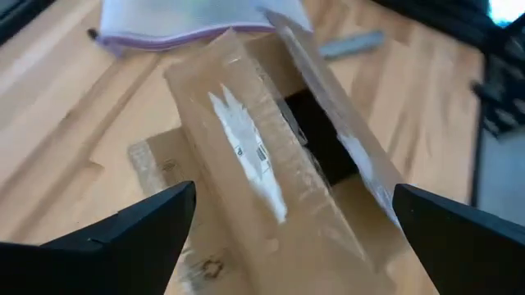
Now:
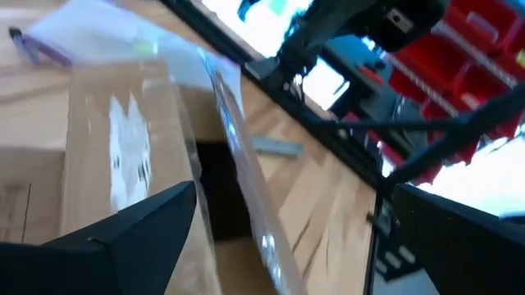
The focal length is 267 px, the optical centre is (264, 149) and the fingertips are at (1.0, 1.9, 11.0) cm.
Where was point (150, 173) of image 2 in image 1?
[266, 152]
